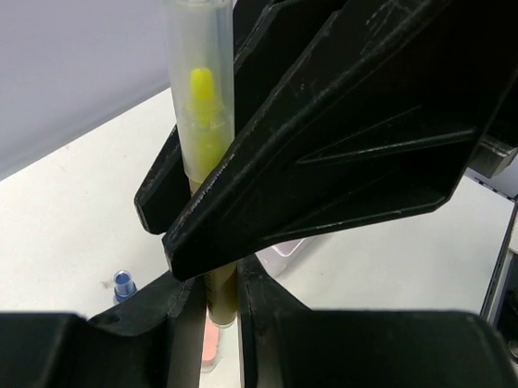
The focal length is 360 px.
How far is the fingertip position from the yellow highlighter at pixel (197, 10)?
99 mm

